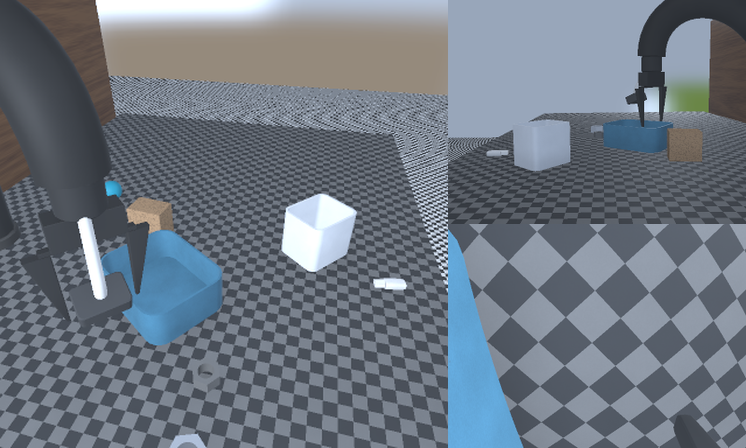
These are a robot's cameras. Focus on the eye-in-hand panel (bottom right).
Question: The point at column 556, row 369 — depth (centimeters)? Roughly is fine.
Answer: 12 cm

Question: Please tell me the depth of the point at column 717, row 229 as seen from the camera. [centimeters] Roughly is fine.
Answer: 10 cm

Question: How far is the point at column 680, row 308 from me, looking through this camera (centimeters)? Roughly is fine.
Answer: 11 cm

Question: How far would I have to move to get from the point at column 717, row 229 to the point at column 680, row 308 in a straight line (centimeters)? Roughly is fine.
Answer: 4 cm

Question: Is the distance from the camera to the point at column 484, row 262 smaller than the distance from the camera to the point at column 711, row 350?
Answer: yes

